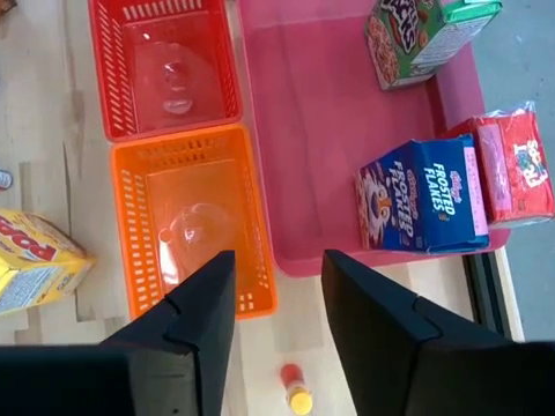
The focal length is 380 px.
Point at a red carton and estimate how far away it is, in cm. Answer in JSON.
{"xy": [513, 168], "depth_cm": 22.7}
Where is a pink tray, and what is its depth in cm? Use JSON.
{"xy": [311, 138], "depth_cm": 36.1}
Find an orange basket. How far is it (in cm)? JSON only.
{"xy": [191, 220], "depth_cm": 35.0}
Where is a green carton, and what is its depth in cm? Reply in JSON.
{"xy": [427, 34], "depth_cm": 27.1}
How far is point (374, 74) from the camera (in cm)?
36.9
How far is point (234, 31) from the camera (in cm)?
37.7
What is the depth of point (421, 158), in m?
0.229
